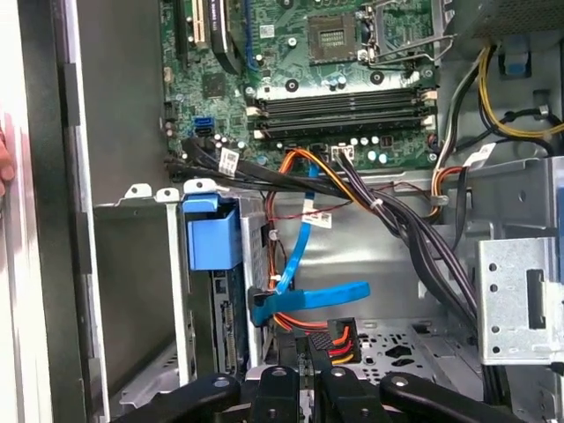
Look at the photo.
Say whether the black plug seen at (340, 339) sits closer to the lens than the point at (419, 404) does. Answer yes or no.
no

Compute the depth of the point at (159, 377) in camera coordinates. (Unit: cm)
22.2 cm

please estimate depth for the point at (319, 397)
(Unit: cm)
11.4 cm

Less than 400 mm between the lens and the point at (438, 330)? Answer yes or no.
yes

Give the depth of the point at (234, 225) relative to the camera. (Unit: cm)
19.1 cm

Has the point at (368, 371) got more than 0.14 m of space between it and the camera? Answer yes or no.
yes

